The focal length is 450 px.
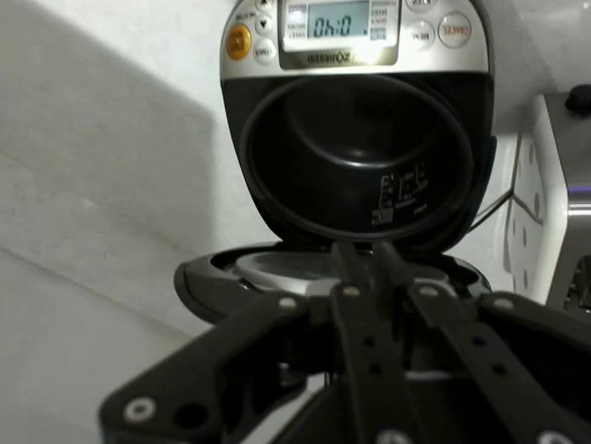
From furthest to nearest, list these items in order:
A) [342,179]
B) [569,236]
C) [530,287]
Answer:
[342,179] → [530,287] → [569,236]

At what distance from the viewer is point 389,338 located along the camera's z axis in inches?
3.94

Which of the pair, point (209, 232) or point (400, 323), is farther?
point (209, 232)

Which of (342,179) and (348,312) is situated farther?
(342,179)

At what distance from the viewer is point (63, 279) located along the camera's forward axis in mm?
770

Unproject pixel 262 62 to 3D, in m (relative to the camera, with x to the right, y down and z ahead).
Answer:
(-0.025, -0.119, 0.336)

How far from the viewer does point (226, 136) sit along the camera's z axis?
64.7 cm

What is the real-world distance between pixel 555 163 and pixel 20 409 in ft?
2.415

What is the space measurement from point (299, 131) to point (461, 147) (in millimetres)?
202

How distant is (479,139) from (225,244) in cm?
56.5

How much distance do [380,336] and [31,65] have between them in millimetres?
692

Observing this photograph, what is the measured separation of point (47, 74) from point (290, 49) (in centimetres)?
46.6

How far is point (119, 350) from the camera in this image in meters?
0.764

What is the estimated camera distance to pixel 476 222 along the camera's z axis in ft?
2.156

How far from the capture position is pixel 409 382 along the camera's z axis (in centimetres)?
9.2

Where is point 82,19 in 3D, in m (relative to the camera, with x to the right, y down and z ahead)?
(-0.261, -0.249, 0.546)

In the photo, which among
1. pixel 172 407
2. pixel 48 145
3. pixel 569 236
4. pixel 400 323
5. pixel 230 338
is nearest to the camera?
pixel 172 407

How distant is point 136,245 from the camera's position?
852 millimetres

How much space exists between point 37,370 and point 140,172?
1.131 feet

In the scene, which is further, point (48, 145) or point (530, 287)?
point (48, 145)

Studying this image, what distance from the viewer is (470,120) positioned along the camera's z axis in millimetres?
357

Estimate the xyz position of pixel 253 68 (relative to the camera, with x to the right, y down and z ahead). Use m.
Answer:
(-0.032, -0.116, 0.341)

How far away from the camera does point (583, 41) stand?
45.4 centimetres
